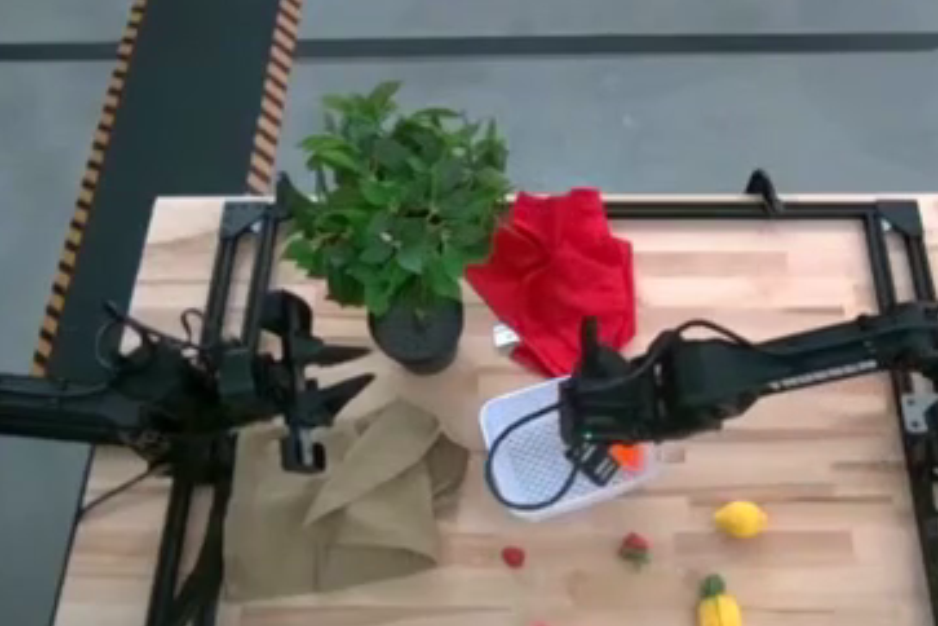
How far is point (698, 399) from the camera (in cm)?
71.4
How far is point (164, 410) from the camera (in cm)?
78.6
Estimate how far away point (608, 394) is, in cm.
76.0
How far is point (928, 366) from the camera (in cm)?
67.4
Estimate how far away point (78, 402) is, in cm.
83.9
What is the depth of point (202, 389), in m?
0.805
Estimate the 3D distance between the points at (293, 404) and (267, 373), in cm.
4.2
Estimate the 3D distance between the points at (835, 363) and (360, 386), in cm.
44.8
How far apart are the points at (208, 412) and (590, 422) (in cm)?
38.8
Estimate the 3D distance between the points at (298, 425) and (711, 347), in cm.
40.8
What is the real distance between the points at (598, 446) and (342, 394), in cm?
27.1
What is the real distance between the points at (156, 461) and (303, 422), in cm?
24.0
